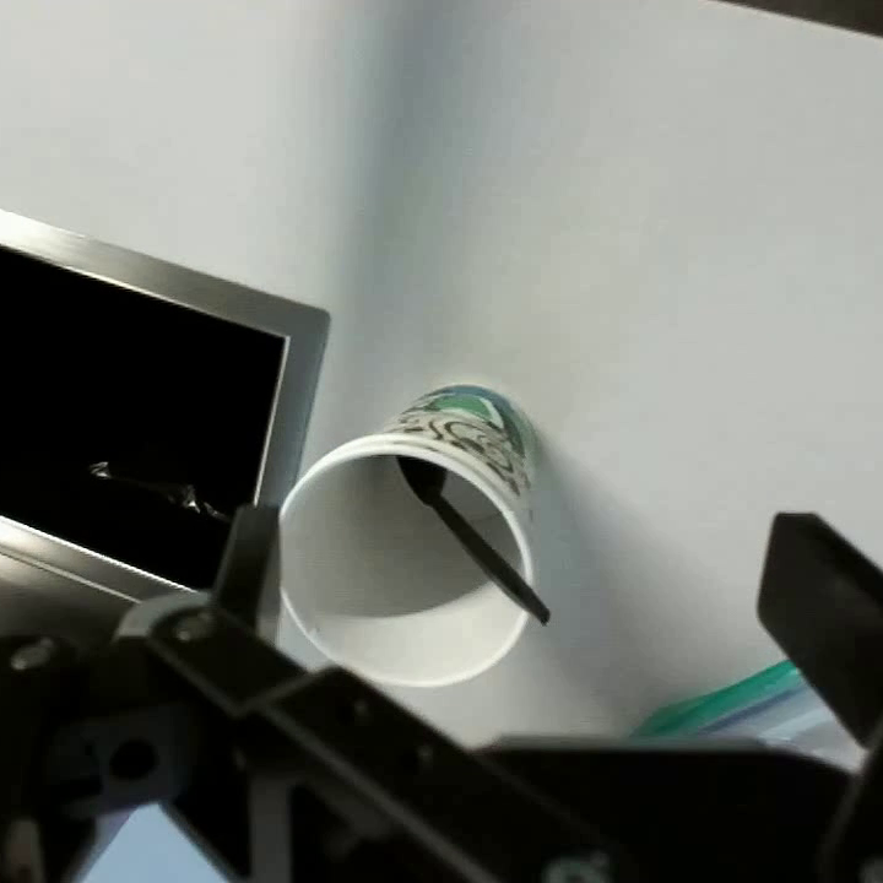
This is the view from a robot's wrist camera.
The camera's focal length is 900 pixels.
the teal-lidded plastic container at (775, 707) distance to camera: 0.394 m
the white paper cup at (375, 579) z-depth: 0.352 m
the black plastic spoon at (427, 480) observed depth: 0.364 m
